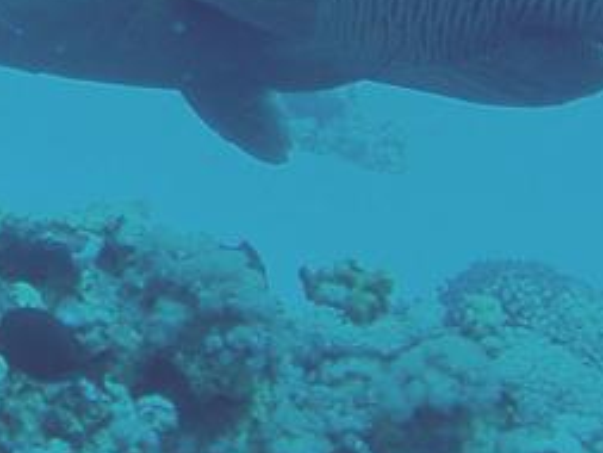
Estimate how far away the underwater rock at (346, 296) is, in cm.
466.8
